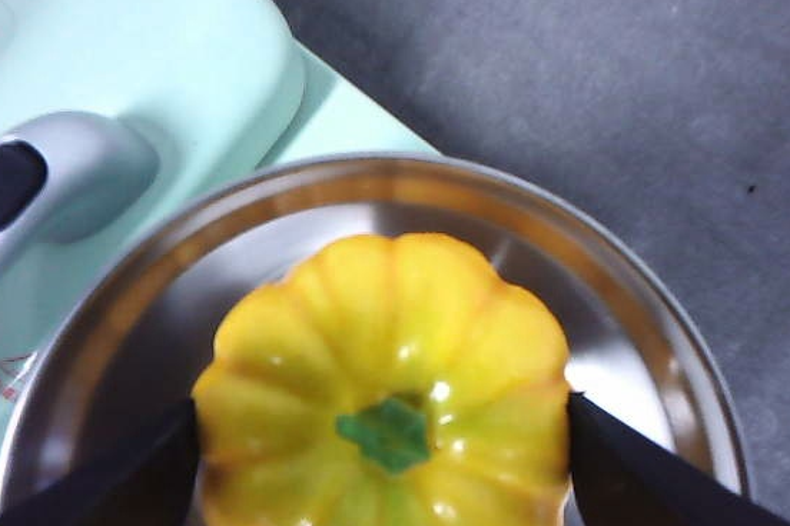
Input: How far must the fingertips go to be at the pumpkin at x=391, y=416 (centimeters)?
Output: 2.1
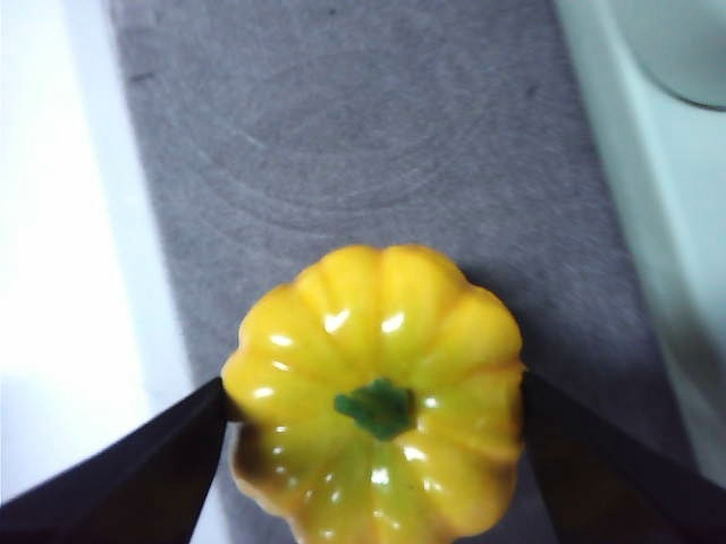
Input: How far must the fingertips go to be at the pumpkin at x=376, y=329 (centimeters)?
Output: 2.3
